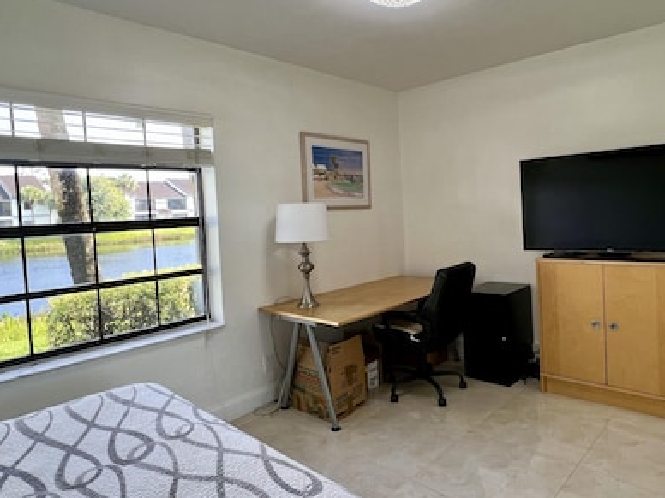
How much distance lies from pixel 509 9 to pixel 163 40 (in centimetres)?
200

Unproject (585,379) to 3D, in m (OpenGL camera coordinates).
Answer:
(1.68, -0.86, -2.83)

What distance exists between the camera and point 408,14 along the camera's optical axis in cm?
241

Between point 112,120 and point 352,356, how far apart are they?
6.67 ft

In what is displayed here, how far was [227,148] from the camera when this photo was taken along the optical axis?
9.65ft

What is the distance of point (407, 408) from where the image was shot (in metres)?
3.01

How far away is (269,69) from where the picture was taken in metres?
3.12

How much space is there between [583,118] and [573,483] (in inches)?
91.2

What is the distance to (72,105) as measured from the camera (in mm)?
2368

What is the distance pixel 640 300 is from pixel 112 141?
319cm

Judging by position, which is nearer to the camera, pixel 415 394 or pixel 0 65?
pixel 0 65

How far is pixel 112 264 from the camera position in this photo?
8.75 feet

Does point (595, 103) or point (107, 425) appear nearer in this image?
point (107, 425)

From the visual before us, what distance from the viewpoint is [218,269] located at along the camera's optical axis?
294 cm

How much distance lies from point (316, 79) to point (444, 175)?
4.47 feet

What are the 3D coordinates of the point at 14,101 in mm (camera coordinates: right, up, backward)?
(-1469, 698, -2207)

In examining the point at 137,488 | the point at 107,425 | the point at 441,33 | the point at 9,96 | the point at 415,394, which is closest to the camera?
the point at 137,488

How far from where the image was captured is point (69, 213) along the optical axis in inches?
98.2

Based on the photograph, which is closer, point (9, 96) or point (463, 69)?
point (9, 96)

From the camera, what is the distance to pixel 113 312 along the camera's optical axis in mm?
2695

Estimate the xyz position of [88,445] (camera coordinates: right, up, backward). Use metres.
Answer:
(-0.78, -0.63, -1.56)

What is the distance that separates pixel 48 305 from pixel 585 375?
10.5 ft

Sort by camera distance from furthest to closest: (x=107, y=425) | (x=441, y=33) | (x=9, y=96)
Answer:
(x=441, y=33) → (x=9, y=96) → (x=107, y=425)
